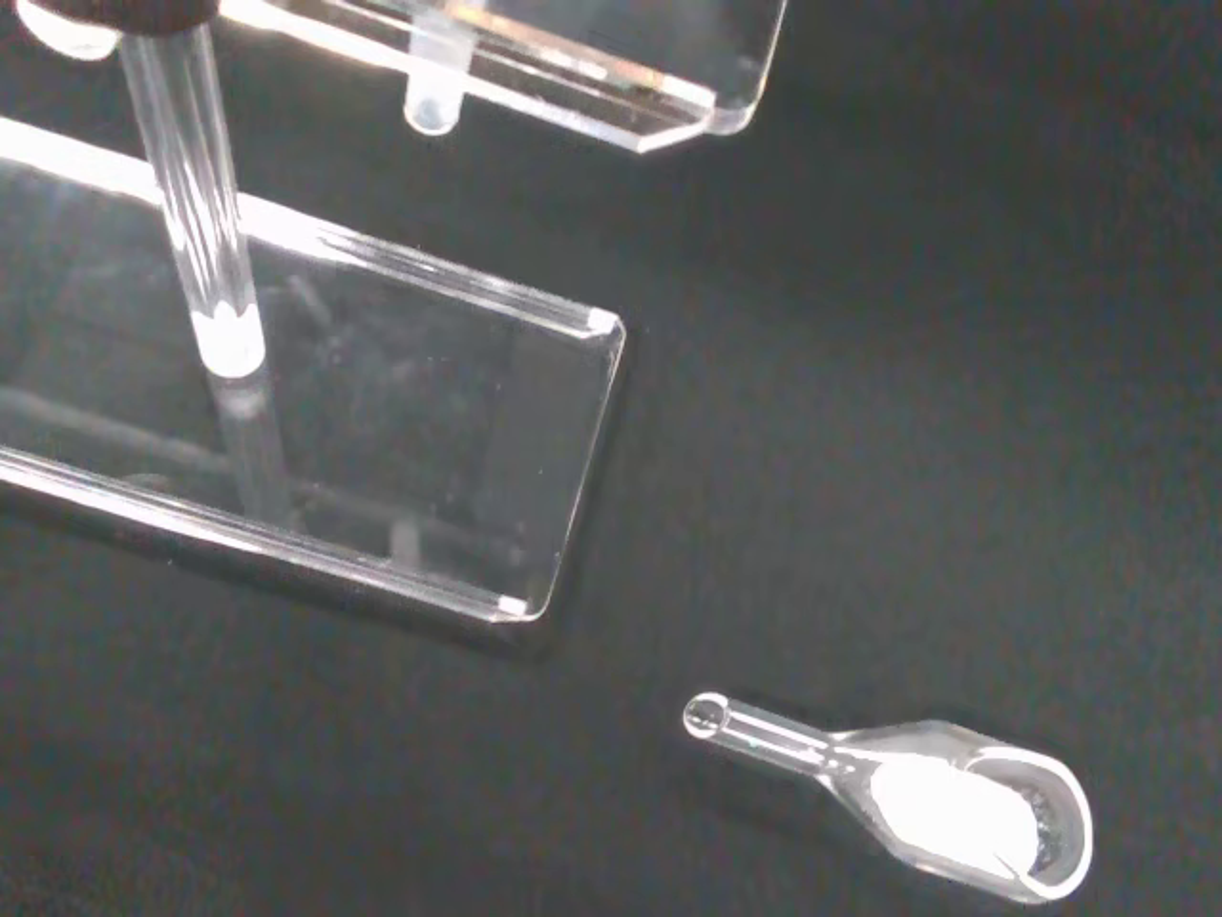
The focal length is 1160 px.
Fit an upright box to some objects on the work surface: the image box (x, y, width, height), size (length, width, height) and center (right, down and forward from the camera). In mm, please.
1. clear glass scoop: [684, 693, 408, 211]; [104, 32, 23]; [70, 82, 294] mm

